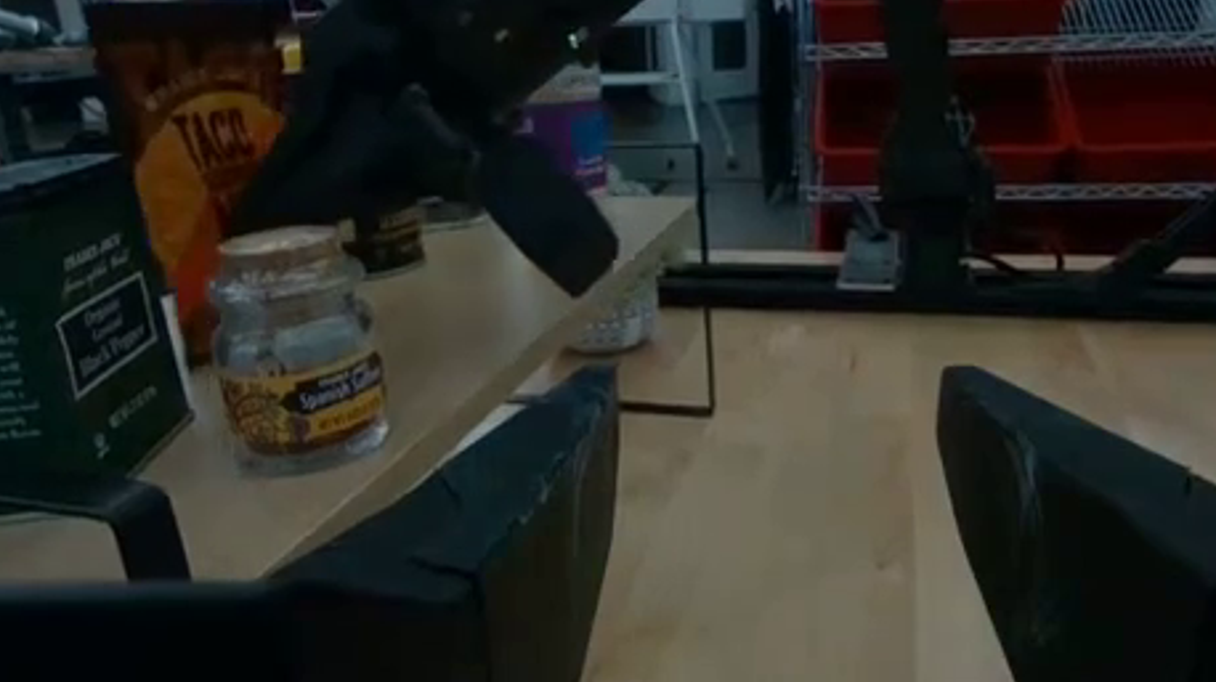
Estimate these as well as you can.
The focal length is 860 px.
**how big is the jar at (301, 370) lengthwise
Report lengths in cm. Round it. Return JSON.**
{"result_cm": 6}

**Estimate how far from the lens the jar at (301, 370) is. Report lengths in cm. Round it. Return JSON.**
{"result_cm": 21}

